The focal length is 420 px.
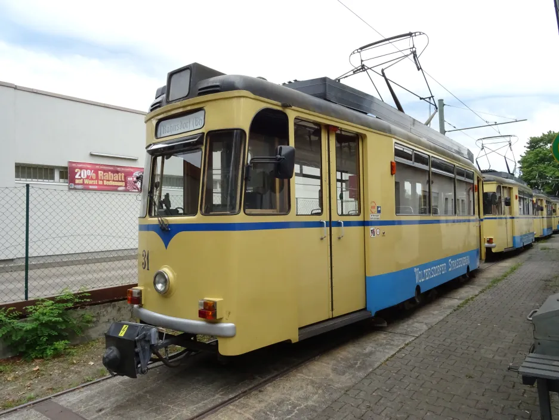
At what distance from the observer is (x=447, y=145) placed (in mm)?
9036

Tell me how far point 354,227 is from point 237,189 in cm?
201

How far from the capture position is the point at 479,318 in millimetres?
6881

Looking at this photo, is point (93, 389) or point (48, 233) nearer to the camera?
point (93, 389)

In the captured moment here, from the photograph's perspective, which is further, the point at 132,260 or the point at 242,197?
the point at 132,260

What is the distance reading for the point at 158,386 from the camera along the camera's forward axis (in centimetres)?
435

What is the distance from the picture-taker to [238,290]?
392 centimetres

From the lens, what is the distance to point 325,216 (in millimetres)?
4949

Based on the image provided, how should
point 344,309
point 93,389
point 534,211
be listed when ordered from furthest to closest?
1. point 534,211
2. point 344,309
3. point 93,389

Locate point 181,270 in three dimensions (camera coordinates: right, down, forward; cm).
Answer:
(-100, 61, 421)

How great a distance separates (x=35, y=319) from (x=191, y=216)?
2683 mm

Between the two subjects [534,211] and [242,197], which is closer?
[242,197]

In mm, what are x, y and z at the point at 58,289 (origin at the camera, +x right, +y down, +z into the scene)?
(-3454, 1238, 6495)

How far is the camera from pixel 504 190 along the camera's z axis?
16.2 metres

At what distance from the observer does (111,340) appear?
3947mm

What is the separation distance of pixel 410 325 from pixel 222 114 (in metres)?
4.53

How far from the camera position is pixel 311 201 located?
4812mm

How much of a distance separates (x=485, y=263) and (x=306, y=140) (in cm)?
1300

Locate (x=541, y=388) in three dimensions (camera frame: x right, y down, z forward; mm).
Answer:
(1783, 1208, 2825)

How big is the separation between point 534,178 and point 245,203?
4651cm

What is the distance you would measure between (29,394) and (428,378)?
4.15 metres

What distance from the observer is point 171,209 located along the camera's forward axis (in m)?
4.55

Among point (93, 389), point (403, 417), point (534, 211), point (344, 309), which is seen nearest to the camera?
point (403, 417)
